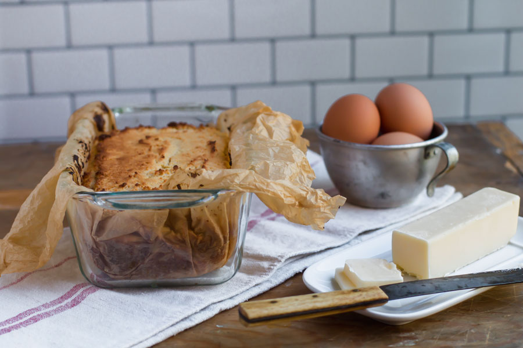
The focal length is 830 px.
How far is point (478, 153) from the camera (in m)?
0.866
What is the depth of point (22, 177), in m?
0.828
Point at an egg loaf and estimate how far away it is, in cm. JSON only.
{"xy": [157, 227], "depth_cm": 55.4}
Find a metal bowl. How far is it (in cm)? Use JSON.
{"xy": [386, 168], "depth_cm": 69.8}
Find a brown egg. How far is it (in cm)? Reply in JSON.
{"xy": [352, 119], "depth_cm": 71.5}
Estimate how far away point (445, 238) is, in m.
0.585
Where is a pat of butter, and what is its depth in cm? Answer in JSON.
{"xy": [456, 234], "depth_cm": 59.2}
